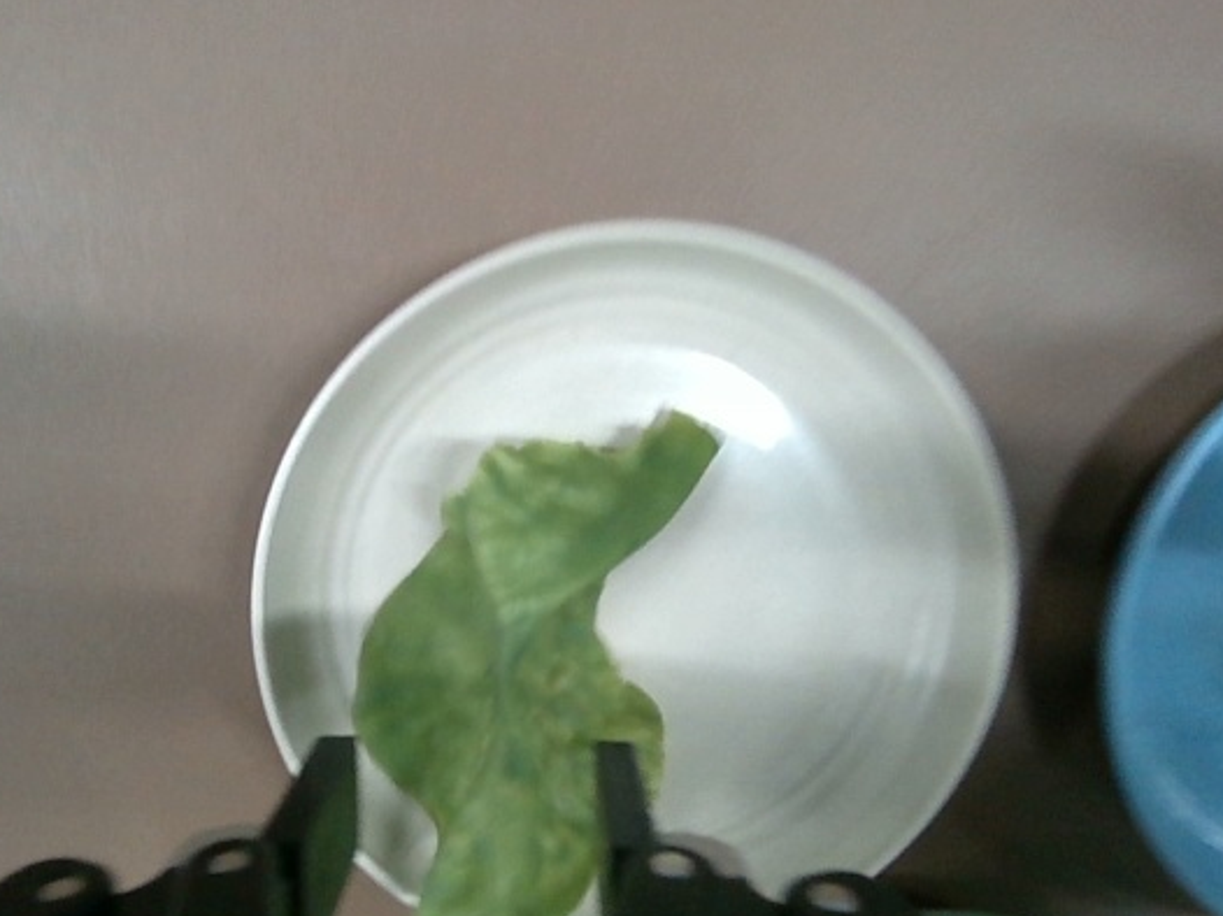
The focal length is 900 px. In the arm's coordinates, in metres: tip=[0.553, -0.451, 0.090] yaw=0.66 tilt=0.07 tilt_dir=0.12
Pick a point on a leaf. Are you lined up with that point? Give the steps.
Leaf: pixel (512, 687)
Going straight down, the gripper lands at: (474, 759)
Gap right in the image ≈ 0.008 m
Gap up in the image ≈ 0.012 m
Image right, in the arm's axes = (cos(yaw), sin(yaw)) = (cos(0.66), sin(0.66)) = (0.790, 0.613)
Image up, in the arm's axes = (-sin(yaw), cos(yaw)) = (-0.613, 0.790)
Move = gap right × image right + gap up × image up = 0.008 × (0.790, 0.613) + 0.012 × (-0.613, 0.790) = (-0.001, 0.014) m
New position = tip + move = (0.553, -0.451) + (-0.001, 0.014) = (0.552, -0.437) m
Length of the move = √((-0.001)² + 0.014²) = 0.014 m
Lined up (within 0.02 m)? 0.014 < 0.02, so yes
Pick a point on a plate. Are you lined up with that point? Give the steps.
Plate: pixel (824, 607)
Going straight down, the gripper lands at: (474, 759)
Gap right in the image ≈ 0.098 m
Gap up in the image ≈ 0.012 m
Image right, in the arm's axes = (cos(yaw), sin(yaw)) = (cos(0.66), sin(0.66)) = (0.790, 0.613)
Image up, in the arm's axes = (-sin(yaw), cos(yaw)) = (-0.613, 0.790)
Move = gap right × image right + gap up × image up = 0.098 × (0.790, 0.613) + 0.012 × (-0.613, 0.790) = (0.070, 0.070) m
New position = tip + move = (0.553, -0.451) + (0.070, 0.070) = (0.623, -0.381) m
Length of the move = √(0.070² + 0.070²) = 0.099 m
Lined up (within 0.02 m)? 0.099 ≥ 0.02, so no
